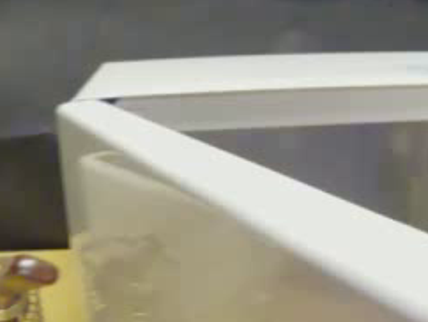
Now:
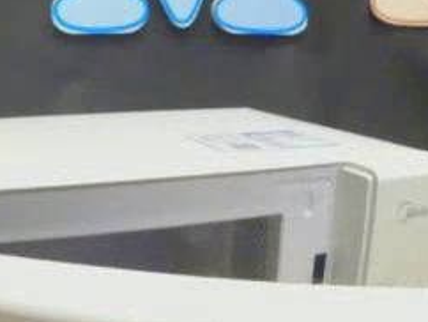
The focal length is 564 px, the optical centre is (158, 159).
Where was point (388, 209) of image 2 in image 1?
out of view
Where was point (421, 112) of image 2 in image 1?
out of view
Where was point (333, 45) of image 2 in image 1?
out of view
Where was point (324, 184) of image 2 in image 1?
out of view
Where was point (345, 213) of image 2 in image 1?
out of view
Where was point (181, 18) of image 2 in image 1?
out of view
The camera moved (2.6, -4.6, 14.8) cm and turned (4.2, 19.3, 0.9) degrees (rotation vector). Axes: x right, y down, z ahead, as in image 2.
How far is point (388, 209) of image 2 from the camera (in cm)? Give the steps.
Match in image 1: out of view, so can't triangulate
Estimated depth ≈ 32.7 cm
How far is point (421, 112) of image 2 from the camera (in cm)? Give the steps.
Match in image 1: out of view, so can't triangulate
Estimated depth ≈ 90.0 cm
